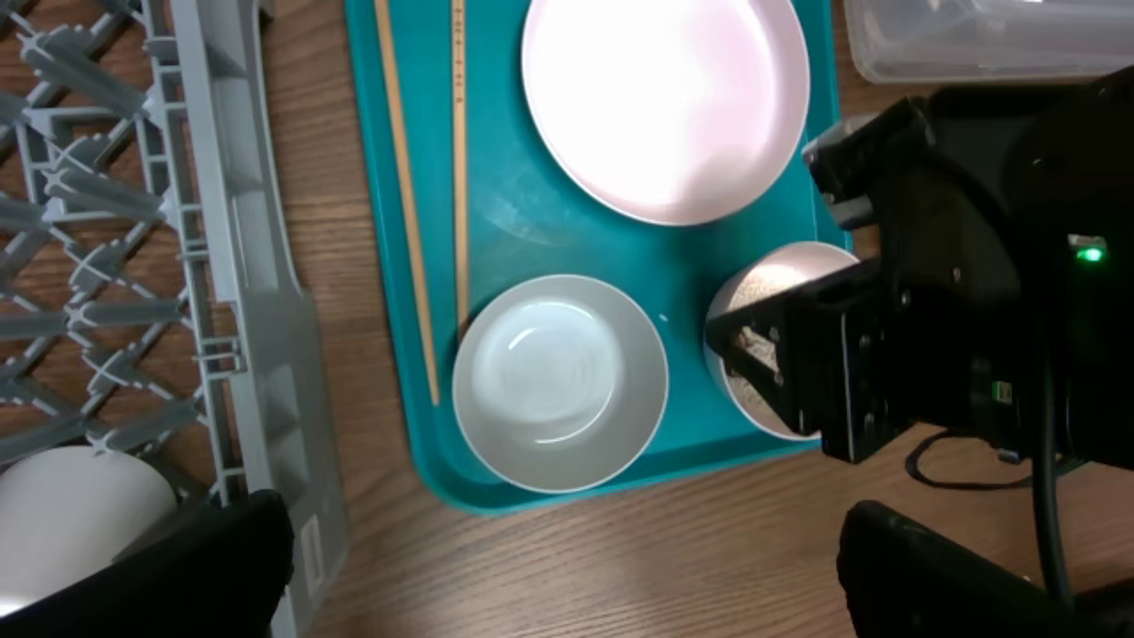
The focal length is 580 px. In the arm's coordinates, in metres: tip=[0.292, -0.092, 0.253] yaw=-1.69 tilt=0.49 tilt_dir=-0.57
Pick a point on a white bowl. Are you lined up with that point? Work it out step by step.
White bowl: at (560, 374)
Going straight down, the gripper lands at: (470, 369)
Gap right in the picture ≈ 0.056 m
Gap up in the picture ≈ -0.005 m
Picture right, in the arm's axes = (cos(yaw), sin(yaw)) = (cos(-1.69), sin(-1.69)) = (-0.119, -0.993)
Picture up, in the arm's axes = (-sin(yaw), cos(yaw)) = (0.993, -0.119)
Move = gap right × picture right + gap up × picture up = 0.056 × (-0.119, -0.993) + (-0.005) × (0.993, -0.119) = (-0.012, -0.055) m
Goal = tip + move = (0.292, -0.092) + (-0.012, -0.055) = (0.280, -0.147) m
Distance to move = √((-0.012)² + (-0.055)²) = 0.056 m
Lined up (within 0.02 m)? 0.056 ≥ 0.02, so no
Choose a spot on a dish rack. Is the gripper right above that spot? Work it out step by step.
Dish rack: at (160, 309)
Going straight down, the gripper lands at: (470, 369)
Gap right in the picture ≈ -0.153 m
Gap up in the picture ≈ 0.033 m
Picture right, in the arm's axes = (cos(yaw), sin(yaw)) = (cos(-1.69), sin(-1.69)) = (-0.119, -0.993)
Picture up, in the arm's axes = (-sin(yaw), cos(yaw)) = (0.993, -0.119)
Move = gap right × picture right + gap up × picture up = -0.153 × (-0.119, -0.993) + 0.033 × (0.993, -0.119) = (0.051, 0.148) m
Goal = tip + move = (0.292, -0.092) + (0.051, 0.148) = (0.343, 0.056) m
Distance to move = √(0.051² + 0.148²) = 0.157 m
Lined up (within 0.02 m)? 0.157 ≥ 0.02, so no
